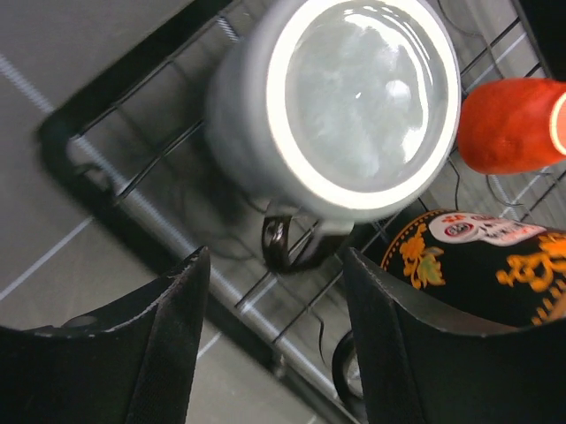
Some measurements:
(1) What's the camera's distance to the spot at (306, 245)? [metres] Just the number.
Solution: 0.143
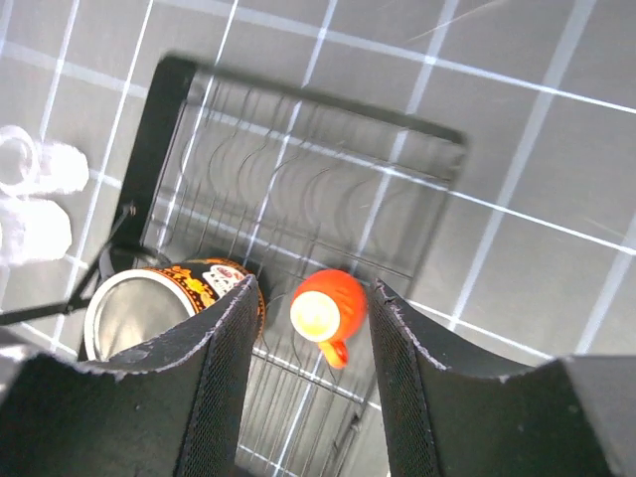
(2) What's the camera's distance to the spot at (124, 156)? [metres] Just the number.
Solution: 0.446
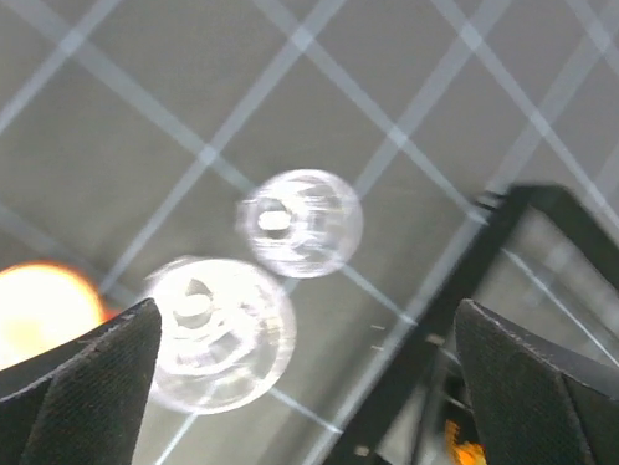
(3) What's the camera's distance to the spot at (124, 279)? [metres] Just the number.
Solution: 0.320
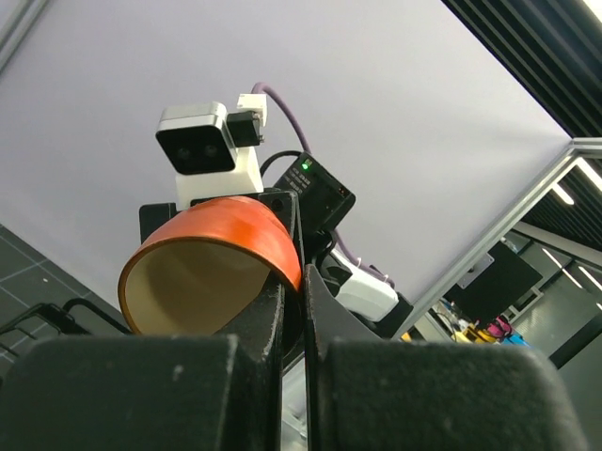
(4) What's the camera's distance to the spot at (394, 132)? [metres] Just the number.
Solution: 0.796
